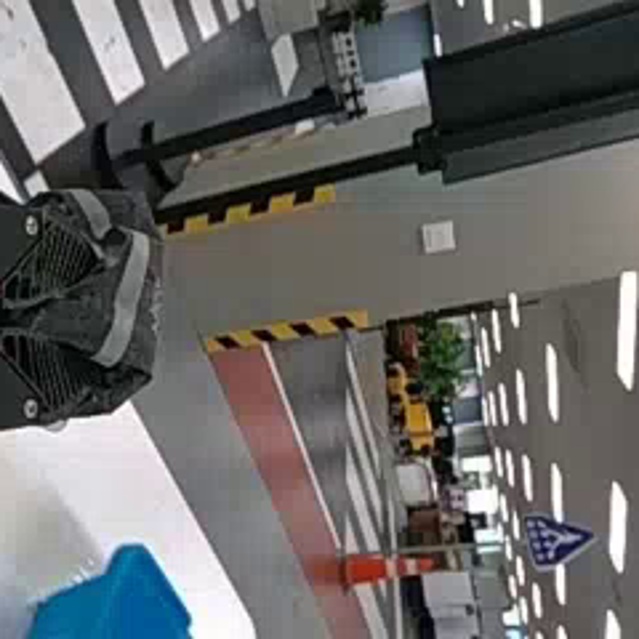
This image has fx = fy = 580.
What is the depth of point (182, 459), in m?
2.49
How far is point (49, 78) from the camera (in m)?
1.96
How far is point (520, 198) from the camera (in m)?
2.26
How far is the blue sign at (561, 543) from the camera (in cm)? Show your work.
Real size ≈ 46.9 cm
Opposite edges: (528, 543), (589, 543)
Apparent size = 589 − 528 = 61 px
Distance from the camera = focal length × real size / apparent size = 580 × 46.9 / 61 = 445.9 cm
